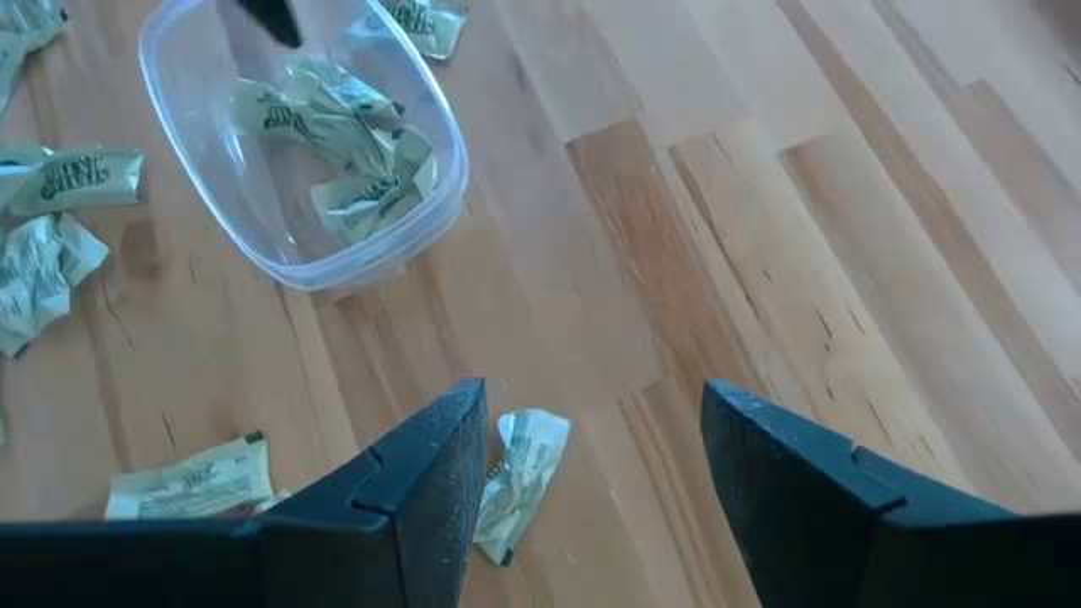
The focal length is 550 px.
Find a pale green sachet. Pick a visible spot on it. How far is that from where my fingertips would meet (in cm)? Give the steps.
Where the fingertips would meet: pixel (601, 399), depth ≈ 10.9 cm
Pale green sachet: pixel (76, 178), depth ≈ 24.8 cm
Forward = object depth - fingertip depth = 24.8 - 10.9 = 13.9 cm
Right of the fingertips ≈ -22.6 cm
Down from the fingertips ≈ -7.7 cm
Straight-line distance = sqrt(forward^2 + right^2 + down^2) = sqrt(13.9^2 + (-22.6)^2 + (-7.7)^2) = 27.6 cm
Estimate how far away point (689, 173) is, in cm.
25.4
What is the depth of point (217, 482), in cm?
21.4
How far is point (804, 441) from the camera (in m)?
0.077
